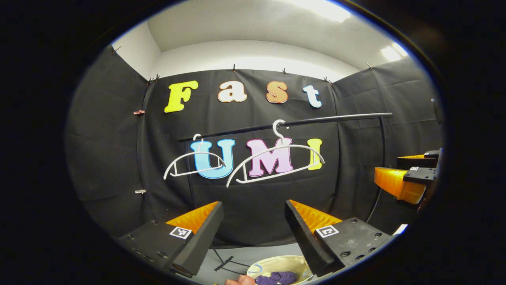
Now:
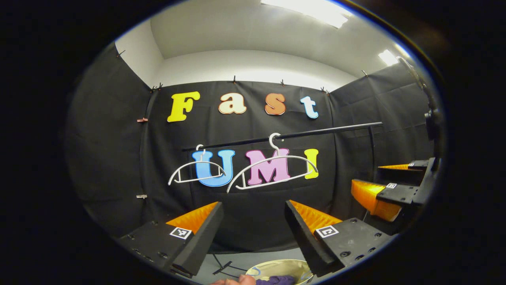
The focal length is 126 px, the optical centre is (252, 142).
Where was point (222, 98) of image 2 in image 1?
[221, 86]
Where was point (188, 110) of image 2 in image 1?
[186, 99]
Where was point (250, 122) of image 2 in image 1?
[250, 110]
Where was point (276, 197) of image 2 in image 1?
[278, 189]
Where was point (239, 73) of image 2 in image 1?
[239, 61]
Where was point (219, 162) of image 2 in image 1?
[219, 153]
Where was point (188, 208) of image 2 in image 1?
[187, 201]
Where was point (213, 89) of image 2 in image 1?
[212, 78]
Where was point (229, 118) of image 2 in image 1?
[228, 107]
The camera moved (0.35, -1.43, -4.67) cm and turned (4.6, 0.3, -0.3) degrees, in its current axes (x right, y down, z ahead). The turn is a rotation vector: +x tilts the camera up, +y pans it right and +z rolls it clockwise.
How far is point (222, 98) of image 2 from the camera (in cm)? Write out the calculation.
Match in image 1: (221, 86)
Lens distortion: too large to triangulate
Estimated depth ≈ 101.6 cm
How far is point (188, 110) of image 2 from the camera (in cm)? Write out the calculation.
Match in image 1: (186, 99)
Lens distortion: too large to triangulate
Estimated depth ≈ 93.6 cm
